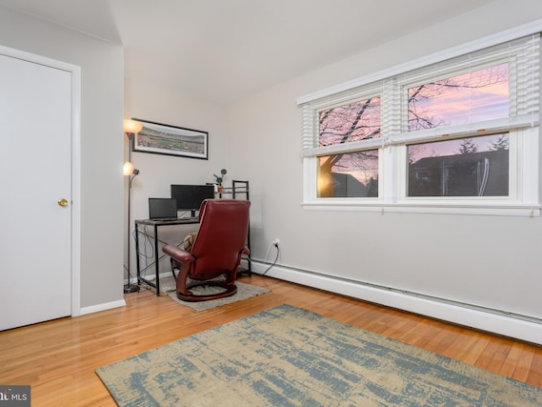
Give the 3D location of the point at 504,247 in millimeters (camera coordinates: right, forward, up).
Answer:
(1692, 2147, -318)

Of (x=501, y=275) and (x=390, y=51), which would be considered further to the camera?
(x=390, y=51)

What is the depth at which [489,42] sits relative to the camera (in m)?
2.17

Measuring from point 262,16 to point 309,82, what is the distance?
1.18m

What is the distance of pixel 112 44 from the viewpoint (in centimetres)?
269

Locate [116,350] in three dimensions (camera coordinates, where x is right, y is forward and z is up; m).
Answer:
(-1.01, 1.92, -0.96)

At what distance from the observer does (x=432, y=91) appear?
2566 millimetres

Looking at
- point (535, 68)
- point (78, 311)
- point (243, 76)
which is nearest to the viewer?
point (535, 68)

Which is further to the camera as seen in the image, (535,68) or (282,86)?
(282,86)

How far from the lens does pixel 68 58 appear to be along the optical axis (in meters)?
2.46

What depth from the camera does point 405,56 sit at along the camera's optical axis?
263 cm

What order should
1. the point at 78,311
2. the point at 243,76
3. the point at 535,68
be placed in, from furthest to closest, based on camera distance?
the point at 243,76, the point at 78,311, the point at 535,68

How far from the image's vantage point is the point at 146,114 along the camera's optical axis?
3.63 meters

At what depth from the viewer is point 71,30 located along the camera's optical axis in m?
2.47

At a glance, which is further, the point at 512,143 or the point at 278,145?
the point at 278,145

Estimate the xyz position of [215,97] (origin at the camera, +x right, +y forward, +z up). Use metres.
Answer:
(-0.78, 4.16, 1.49)

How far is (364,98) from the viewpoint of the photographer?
9.85 feet

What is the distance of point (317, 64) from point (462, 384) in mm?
2986

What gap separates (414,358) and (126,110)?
12.1ft

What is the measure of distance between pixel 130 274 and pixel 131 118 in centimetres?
186

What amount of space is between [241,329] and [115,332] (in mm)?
936

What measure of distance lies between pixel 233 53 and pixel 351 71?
1.20 metres

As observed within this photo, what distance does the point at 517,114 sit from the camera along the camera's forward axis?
208cm
